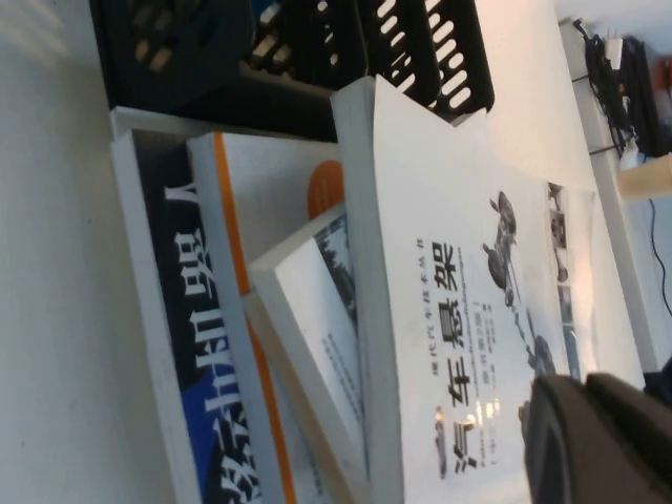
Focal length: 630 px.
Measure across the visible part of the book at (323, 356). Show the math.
True size ≈ 3.9 cm
Edges: (269, 360), (357, 354)
Apparent size = √((357 − 269)² + (360 − 354)²) = 88 px
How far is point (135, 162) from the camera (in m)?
0.27
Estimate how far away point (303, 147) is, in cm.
33.0
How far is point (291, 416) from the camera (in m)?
0.28
